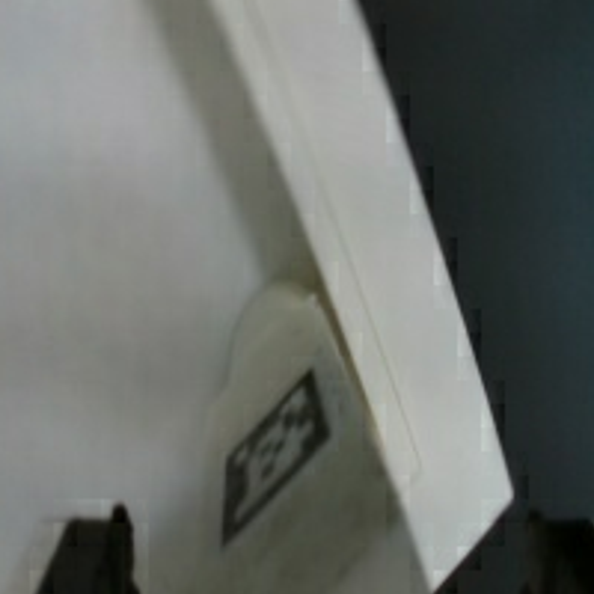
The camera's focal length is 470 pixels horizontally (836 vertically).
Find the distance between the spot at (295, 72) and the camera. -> ~11.1 centimeters
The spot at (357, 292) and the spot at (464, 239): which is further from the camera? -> the spot at (464, 239)
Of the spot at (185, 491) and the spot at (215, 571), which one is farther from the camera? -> the spot at (185, 491)
